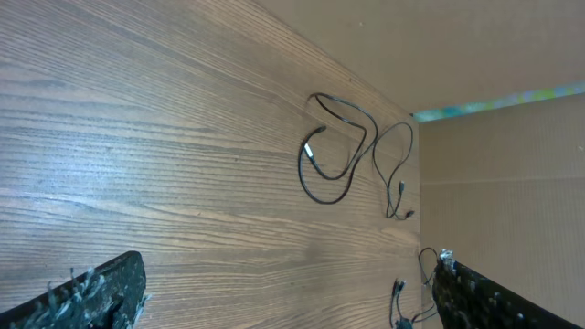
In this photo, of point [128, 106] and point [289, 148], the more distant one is point [289, 148].
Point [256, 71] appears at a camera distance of 51.8 centimeters.
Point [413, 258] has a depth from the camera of 88.9 centimeters.
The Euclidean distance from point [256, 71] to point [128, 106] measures 22.6 centimeters.
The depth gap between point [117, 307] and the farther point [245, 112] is 41.0 centimeters.
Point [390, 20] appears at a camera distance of 56.1 centimeters.
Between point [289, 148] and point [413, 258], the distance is 58.6 centimeters.
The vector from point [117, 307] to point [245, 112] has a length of 43.0 centimeters.
